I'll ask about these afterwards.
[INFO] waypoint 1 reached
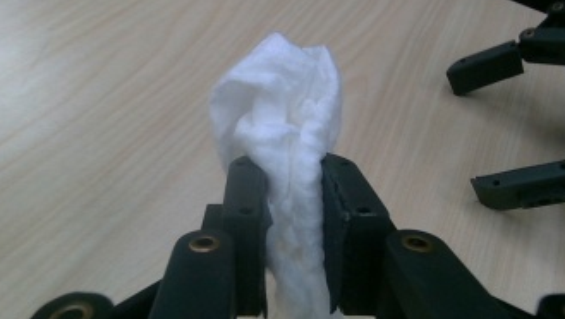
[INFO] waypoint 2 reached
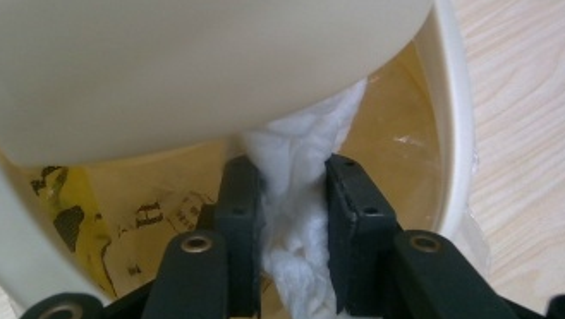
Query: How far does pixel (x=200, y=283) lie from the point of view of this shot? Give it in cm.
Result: Approximately 6.0 centimeters.
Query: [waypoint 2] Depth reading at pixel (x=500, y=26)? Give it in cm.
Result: Approximately 34.4 centimeters.
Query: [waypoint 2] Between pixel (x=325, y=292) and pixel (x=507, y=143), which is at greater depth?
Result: Pixel (x=507, y=143).
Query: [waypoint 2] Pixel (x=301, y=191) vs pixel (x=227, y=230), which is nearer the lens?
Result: Pixel (x=227, y=230).
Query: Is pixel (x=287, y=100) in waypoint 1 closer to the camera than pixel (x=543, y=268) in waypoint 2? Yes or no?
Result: Yes.
